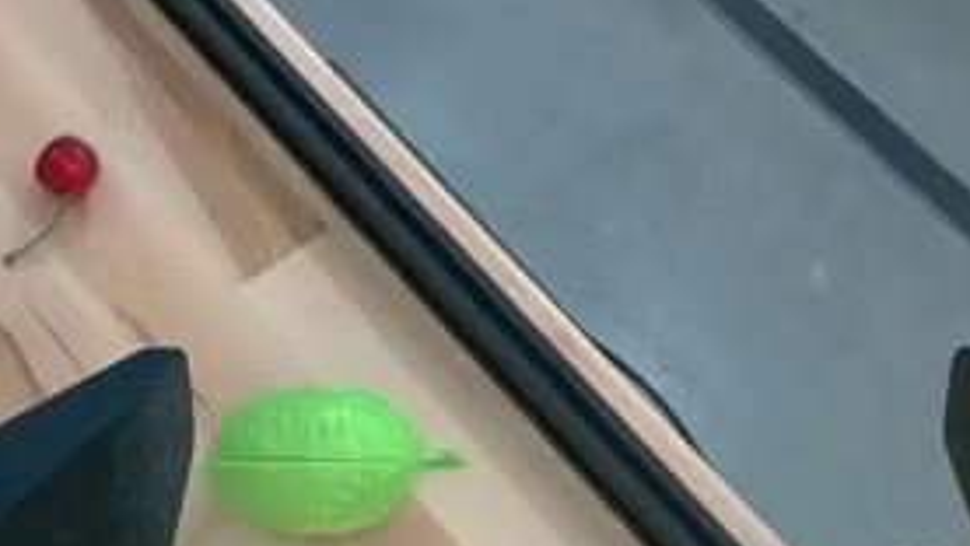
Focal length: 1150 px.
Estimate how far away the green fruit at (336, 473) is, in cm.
36.2
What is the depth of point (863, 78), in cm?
180.8
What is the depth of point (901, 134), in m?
1.766
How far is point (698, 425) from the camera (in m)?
1.421
